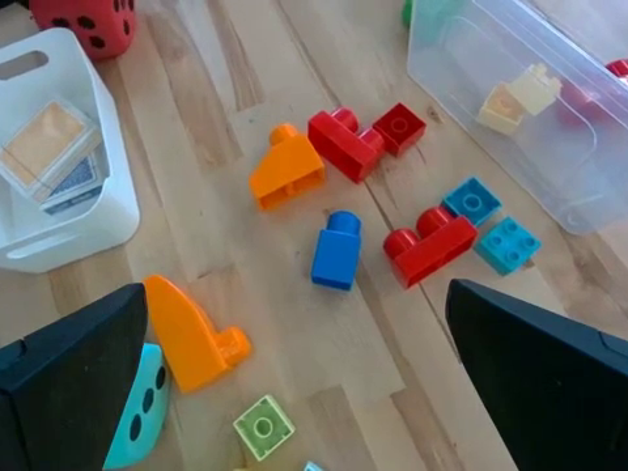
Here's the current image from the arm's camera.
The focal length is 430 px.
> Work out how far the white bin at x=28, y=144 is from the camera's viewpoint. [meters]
0.391
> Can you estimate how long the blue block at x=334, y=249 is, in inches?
2.5
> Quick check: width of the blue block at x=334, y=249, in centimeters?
3.3
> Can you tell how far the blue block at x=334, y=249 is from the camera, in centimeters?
32.7
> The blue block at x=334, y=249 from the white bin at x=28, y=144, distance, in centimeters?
29.4
